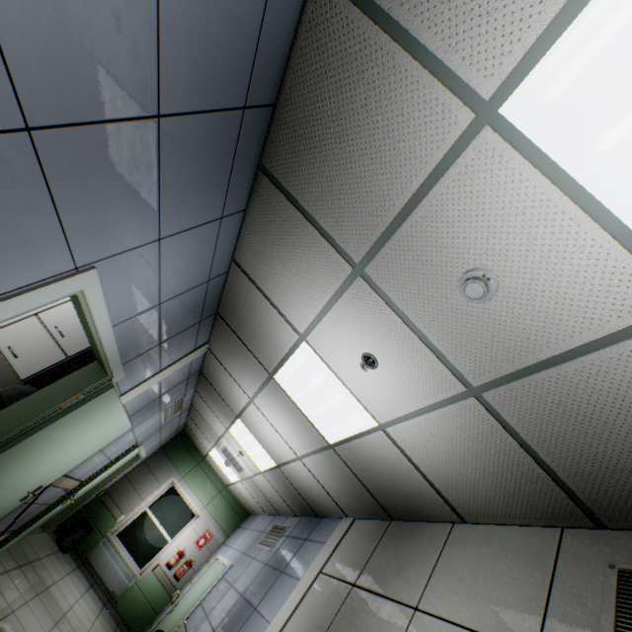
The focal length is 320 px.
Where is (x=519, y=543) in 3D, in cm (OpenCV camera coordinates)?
(133, 148, 206)

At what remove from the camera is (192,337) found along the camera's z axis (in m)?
3.83

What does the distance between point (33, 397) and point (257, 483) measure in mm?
4737

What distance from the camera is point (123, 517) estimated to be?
25.4 feet

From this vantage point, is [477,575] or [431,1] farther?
[477,575]

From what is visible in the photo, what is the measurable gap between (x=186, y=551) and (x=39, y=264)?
29.7ft

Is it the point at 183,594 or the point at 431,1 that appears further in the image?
the point at 183,594

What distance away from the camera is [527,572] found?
1870 millimetres

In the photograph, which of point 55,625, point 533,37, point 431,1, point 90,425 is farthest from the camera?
point 55,625

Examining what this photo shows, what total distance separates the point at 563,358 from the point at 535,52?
1.23m

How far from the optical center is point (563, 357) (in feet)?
4.80

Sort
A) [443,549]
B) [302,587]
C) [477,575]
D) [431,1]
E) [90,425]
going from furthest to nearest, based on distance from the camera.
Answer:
[302,587] > [90,425] > [443,549] > [477,575] > [431,1]

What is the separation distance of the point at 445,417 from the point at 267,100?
2228 millimetres

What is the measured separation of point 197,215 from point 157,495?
8.87m

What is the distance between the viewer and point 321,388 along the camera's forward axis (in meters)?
2.99

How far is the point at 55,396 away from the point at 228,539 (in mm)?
7336

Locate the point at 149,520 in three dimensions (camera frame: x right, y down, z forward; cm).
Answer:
(-422, 520, 802)

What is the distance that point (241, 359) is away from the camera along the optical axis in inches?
154

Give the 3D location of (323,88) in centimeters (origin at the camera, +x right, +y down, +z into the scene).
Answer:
(4, -114, 158)

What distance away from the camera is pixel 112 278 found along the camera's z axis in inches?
79.5

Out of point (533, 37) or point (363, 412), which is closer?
point (533, 37)

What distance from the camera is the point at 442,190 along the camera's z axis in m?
1.44

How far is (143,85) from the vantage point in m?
1.26
